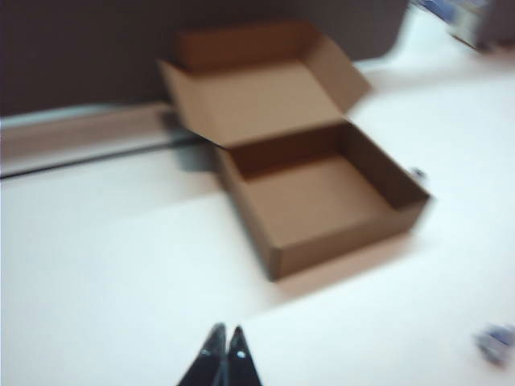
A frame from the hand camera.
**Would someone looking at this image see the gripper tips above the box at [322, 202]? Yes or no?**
No

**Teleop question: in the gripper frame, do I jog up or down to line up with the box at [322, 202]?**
Down

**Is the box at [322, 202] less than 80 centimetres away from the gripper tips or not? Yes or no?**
Yes

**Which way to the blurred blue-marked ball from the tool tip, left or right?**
Right

